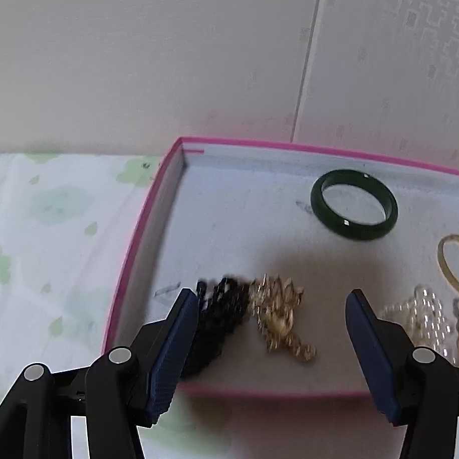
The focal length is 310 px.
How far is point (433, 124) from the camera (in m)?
0.24
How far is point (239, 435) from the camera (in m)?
0.12
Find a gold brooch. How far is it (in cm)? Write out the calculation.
Position in the image: (273, 301)
Edge pixels: (270, 277), (286, 350)
Apparent span = √((286 - 270)² + (350 - 277)²) = 75 px
Actual span ≈ 4.3 cm
Distance from the camera = focal length × actual span / apparent span = 310 × 4.3 / 75 = 17.8 cm
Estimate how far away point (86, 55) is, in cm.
19.7
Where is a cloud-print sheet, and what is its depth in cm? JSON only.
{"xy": [9, 254], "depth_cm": 17.0}
